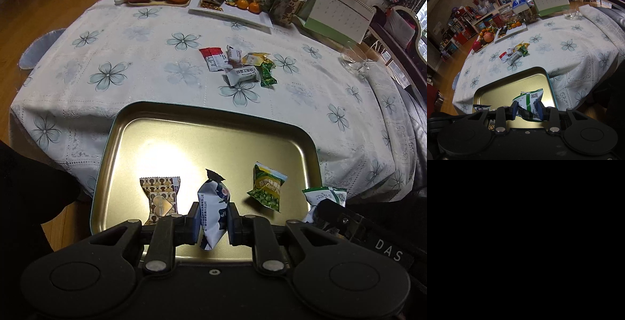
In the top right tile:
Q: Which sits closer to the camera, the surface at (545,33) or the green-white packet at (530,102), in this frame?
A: the green-white packet at (530,102)
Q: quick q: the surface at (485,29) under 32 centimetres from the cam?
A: no
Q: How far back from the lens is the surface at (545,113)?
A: 9.3 centimetres
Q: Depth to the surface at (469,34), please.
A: 216.6 centimetres
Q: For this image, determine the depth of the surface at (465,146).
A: 3.3 centimetres
